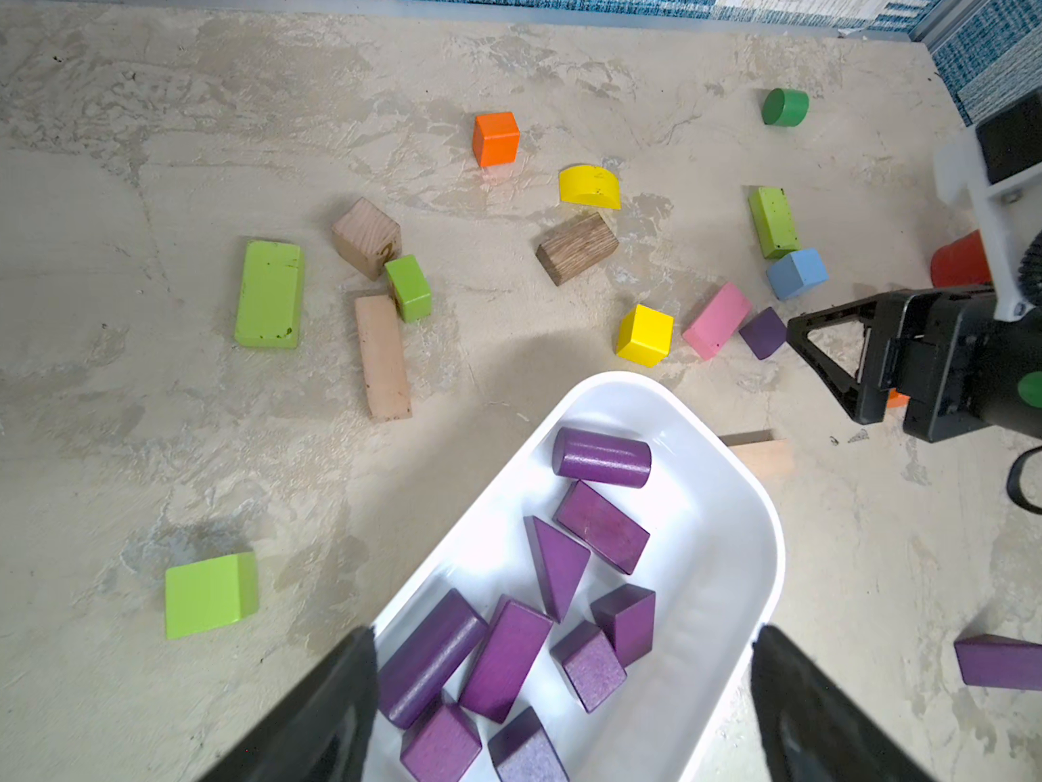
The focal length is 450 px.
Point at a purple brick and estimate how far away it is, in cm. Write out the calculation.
Pixel: (601, 529)
Edge pixels: (564, 497), (640, 557)
Span in the image = sqrt((640 - 564)^2 + (557 - 497)^2) = 97 px
Actual span ≈ 6.0 cm
Depth = focal length * actual span / span in the image = 450 * 6.0 / 97 = 27.8 cm
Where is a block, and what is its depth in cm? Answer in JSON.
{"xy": [1008, 663], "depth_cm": 33.2}
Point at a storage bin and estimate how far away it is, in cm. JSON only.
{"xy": [749, 500], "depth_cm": 27.4}
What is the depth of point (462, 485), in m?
0.285
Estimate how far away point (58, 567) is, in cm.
22.2
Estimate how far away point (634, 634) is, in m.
0.266
